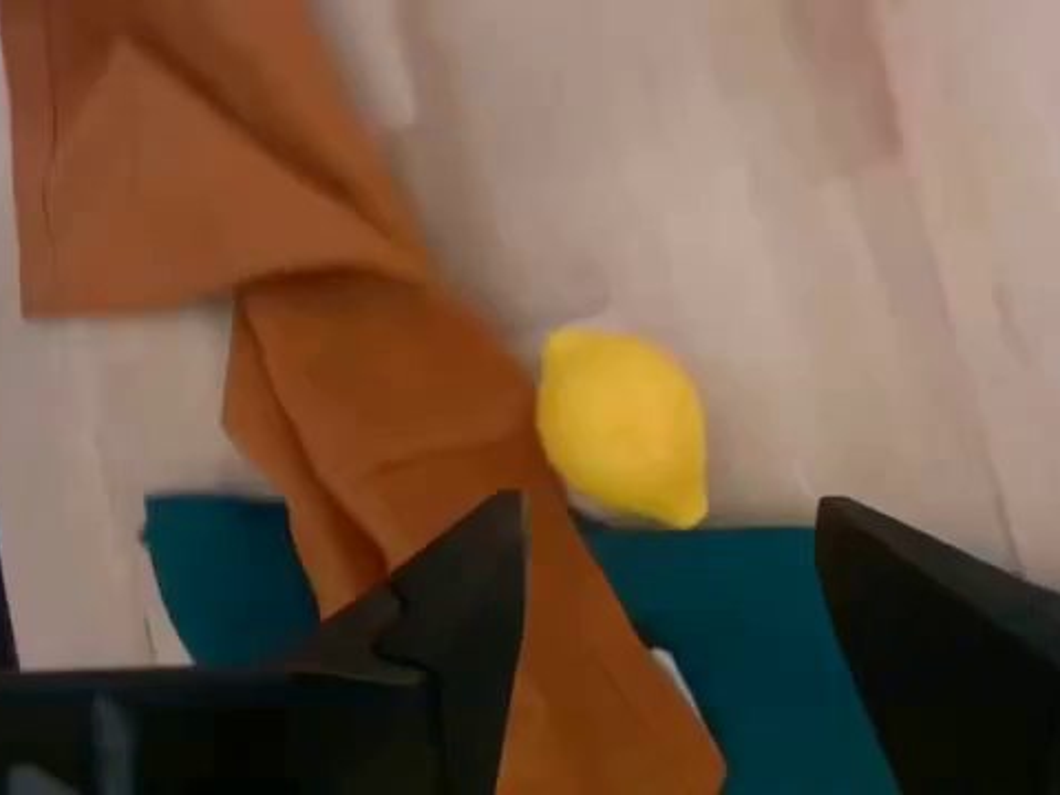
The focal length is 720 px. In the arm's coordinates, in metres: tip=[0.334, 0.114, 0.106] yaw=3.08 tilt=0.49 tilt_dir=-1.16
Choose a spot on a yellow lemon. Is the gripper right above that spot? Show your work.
Yellow lemon: pixel (619, 418)
Going straight down, the gripper lands at: (713, 495)
Error right in the image ≈ -0.021 m
Error up in the image ≈ 0.020 m
Image right, in the arm's axes = (cos(yaw), sin(yaw)) = (cos(3.08), sin(3.08)) = (-0.998, 0.062)
Image up, in the arm's axes = (-sin(yaw), cos(yaw)) = (-0.062, -0.998)
Move = error right × image right + error up × image up = -0.021 × (-0.998, 0.062) + 0.020 × (-0.062, -0.998) = (0.020, -0.021) m
New position = tip + move = (0.334, 0.114) + (0.020, -0.021) = (0.354, 0.093) m
Distance to move = √(0.020² + (-0.021)²) = 0.029 m
Lined up (within 0.02 m)? 0.029 ≥ 0.02, so no
